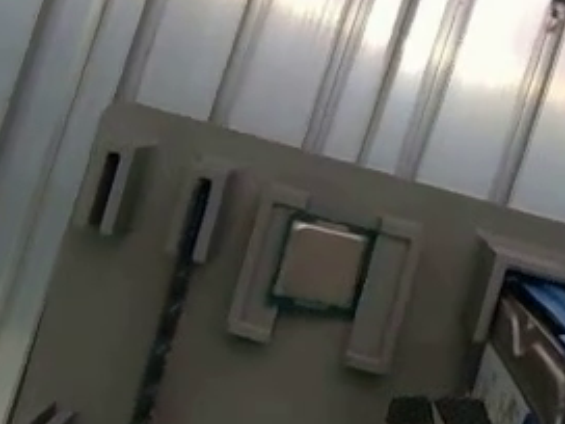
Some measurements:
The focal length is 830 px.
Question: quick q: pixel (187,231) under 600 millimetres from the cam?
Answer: Yes

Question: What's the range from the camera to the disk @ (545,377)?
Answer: 217 millimetres

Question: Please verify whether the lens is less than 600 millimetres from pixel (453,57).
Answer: Yes

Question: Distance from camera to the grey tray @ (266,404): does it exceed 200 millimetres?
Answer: Yes

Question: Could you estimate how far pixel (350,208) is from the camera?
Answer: 332 millimetres

